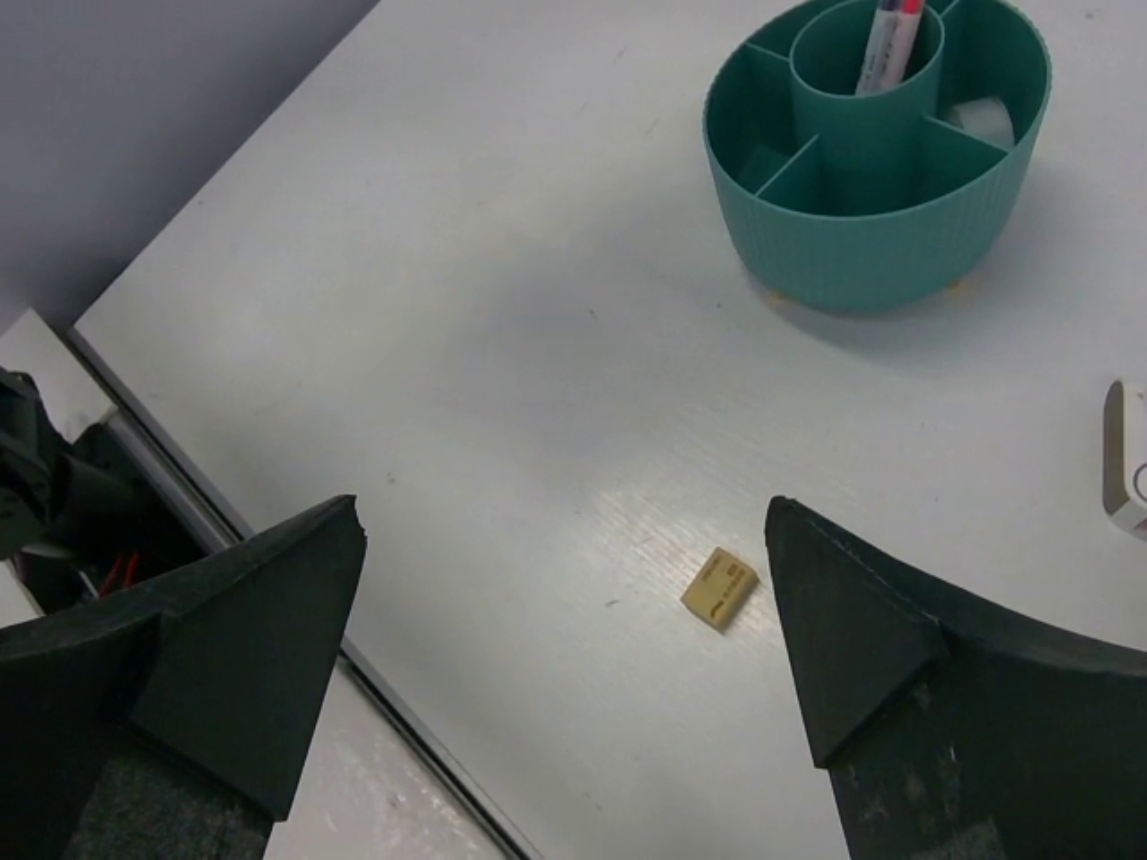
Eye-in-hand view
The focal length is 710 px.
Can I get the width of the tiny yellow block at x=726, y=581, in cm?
2.4 cm.

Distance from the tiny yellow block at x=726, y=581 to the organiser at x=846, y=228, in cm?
16.7 cm.

